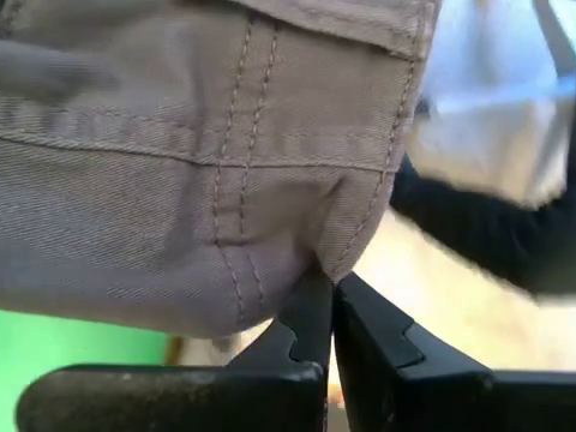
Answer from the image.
Q1. From the spot at pixel 444,161, how far is the spot at pixel 570,63? Report lengths in inches.
A1. 12.8in

Q2. From the spot at pixel 529,172, how far is the spot at pixel 485,113? Report lengths in inches.
A2. 8.4in

Q3. From the spot at pixel 555,34, how far is the spot at pixel 379,328? Report lengths in inches.
A3. 41.8in

